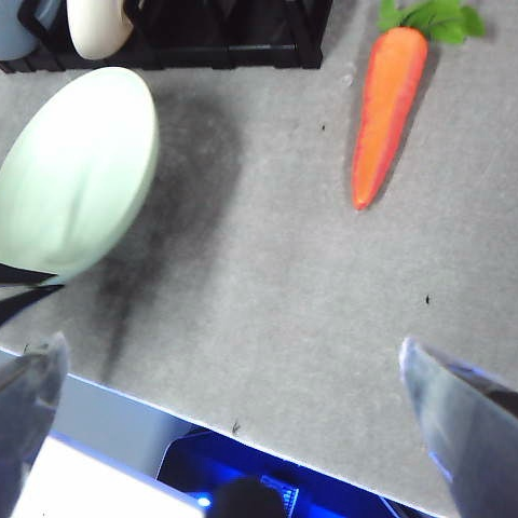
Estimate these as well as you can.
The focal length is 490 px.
Operator: how much distance between gripper fingers and the rack near 207,32
Measure in cm. Round it. Write numbers in words.
Robot: Forty-one centimetres
Operator: how much distance between gripper fingers and the cream-white plate near 96,22
Measure in cm. Round it. Write numbers in words.
Robot: Thirty-seven centimetres
